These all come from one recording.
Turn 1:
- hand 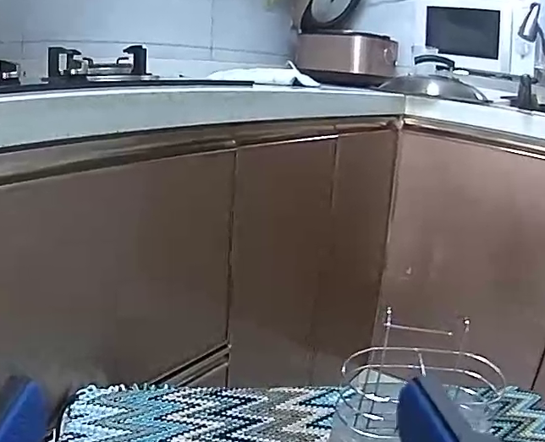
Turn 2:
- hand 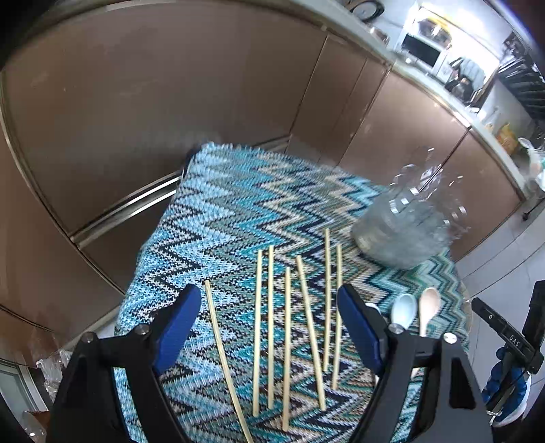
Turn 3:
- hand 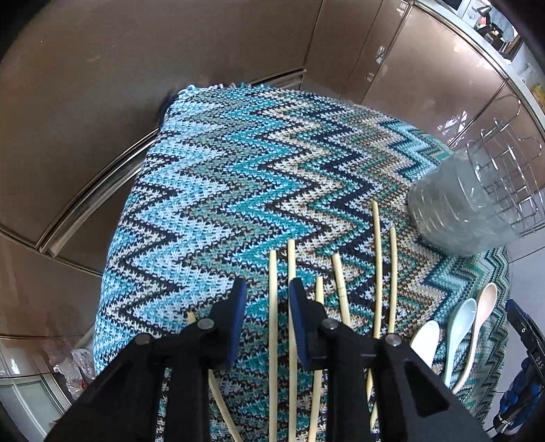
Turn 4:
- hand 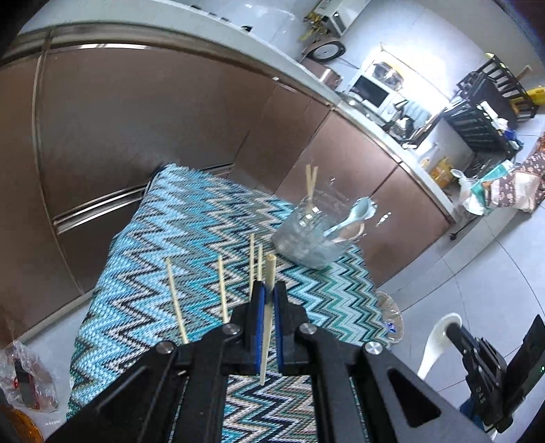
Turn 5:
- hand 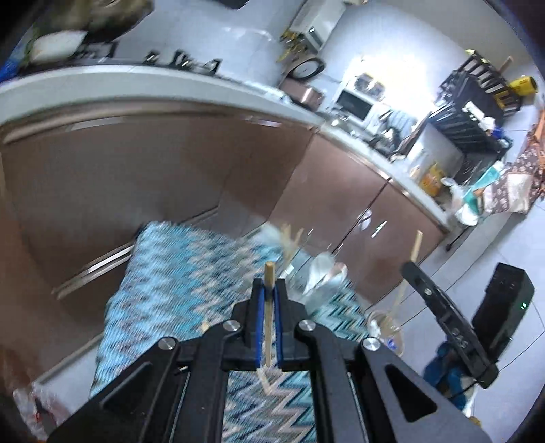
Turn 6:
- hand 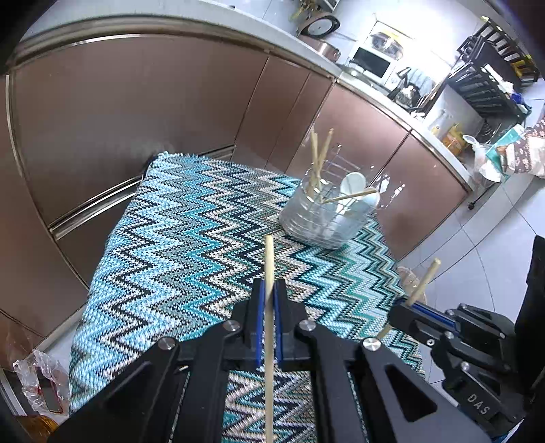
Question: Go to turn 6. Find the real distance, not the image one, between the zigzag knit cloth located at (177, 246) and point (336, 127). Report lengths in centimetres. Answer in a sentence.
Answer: My estimate is 99cm.

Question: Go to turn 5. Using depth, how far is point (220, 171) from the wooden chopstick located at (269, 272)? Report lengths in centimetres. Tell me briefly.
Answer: 50cm

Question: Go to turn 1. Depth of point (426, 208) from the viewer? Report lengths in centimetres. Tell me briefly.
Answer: Roughly 118cm from the viewpoint.

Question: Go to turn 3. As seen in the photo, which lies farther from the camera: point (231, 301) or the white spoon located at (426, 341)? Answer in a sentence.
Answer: The white spoon located at (426, 341) is farther.

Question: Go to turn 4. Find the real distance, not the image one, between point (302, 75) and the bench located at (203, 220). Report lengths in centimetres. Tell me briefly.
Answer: Estimated: 53cm.

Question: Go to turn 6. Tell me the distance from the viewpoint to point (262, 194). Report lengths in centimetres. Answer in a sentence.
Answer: It's about 43cm away.

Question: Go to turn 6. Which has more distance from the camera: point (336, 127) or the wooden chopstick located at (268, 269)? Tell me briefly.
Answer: Farther: point (336, 127)

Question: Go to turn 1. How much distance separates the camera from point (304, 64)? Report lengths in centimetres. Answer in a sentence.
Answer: Point (304, 64) sits about 160cm away.

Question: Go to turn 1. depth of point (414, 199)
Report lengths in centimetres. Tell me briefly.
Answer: About 120cm from the camera.

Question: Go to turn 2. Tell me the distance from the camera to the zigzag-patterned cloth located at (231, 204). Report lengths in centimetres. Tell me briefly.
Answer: Depth: 29cm.

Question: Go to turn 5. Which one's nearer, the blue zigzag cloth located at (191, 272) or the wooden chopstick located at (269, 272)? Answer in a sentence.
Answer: That would be the wooden chopstick.

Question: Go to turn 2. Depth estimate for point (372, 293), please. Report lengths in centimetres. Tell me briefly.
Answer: Somewhere near 26cm.

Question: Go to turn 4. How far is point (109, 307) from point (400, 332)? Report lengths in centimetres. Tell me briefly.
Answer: Just about 106cm.

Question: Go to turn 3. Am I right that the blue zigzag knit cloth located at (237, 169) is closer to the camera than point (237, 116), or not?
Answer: yes

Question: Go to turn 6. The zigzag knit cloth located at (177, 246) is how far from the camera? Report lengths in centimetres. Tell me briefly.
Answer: Approximately 29cm.

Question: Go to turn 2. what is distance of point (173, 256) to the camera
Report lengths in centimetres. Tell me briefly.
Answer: Around 23cm.

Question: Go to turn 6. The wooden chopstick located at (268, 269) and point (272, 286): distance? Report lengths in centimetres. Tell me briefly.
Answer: Close to 1cm.

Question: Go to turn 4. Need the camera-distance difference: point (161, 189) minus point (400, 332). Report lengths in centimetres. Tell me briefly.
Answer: Close to -37cm.

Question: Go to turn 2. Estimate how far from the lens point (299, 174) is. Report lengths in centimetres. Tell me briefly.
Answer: Close to 36cm.

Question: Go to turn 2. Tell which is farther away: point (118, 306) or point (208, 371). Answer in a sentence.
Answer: I think point (118, 306).

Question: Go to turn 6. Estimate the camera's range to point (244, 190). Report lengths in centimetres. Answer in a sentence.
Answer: It's about 41cm away.

